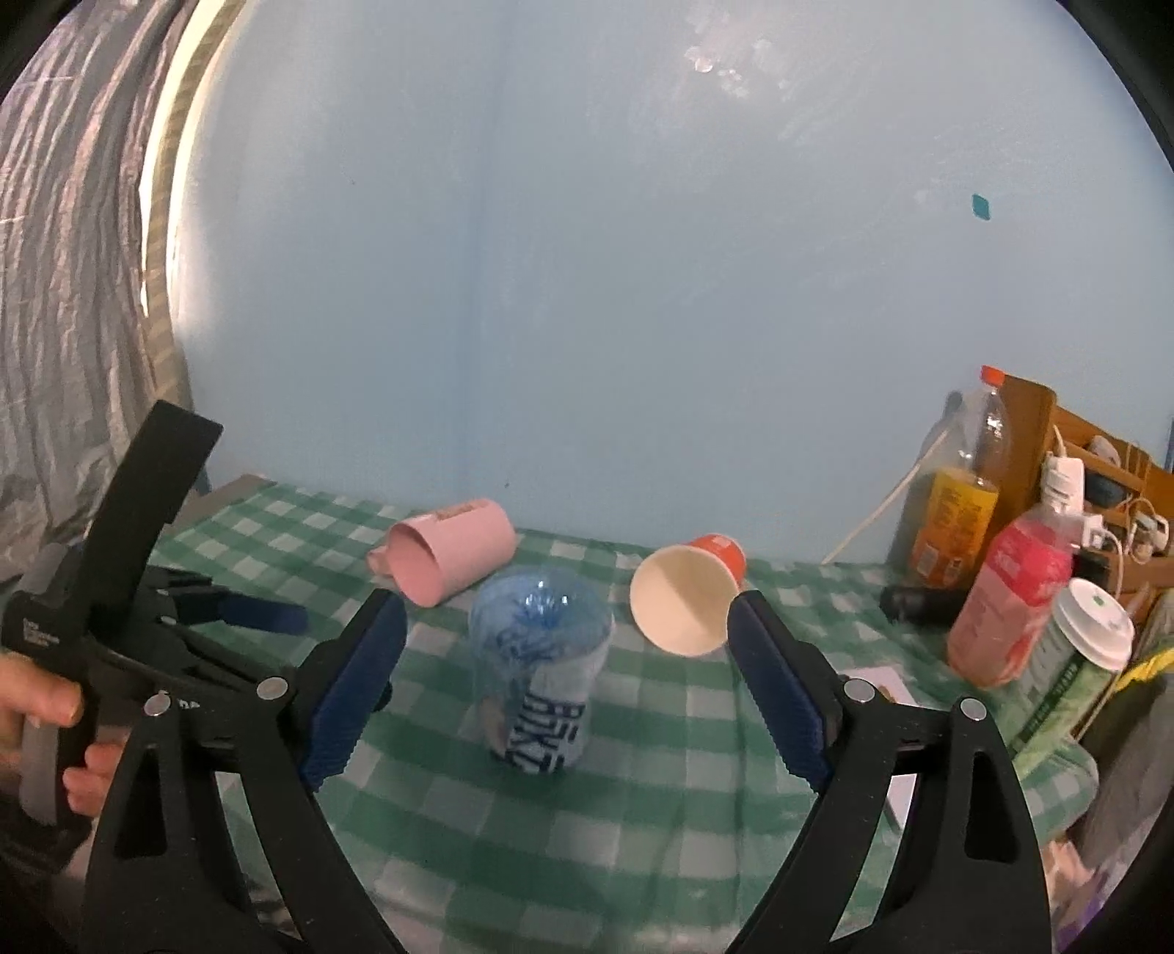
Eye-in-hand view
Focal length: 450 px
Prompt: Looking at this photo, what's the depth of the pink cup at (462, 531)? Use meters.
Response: Around 0.355 m

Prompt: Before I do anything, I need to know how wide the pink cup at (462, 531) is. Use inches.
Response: Around 2.7 in

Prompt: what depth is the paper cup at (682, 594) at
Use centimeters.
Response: Around 35.8 cm

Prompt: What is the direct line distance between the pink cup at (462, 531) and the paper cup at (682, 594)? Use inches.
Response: Around 7.4 in

